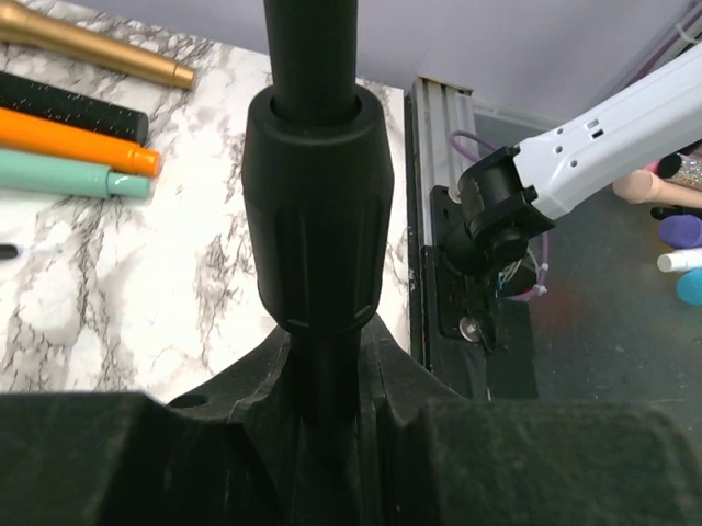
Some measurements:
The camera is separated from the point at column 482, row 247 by 41.3cm.
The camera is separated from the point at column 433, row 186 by 54.6cm.
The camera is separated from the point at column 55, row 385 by 34.2cm.
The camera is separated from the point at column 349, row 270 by 8.2cm.
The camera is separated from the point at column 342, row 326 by 9.2cm.
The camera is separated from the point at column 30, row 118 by 40.8cm.
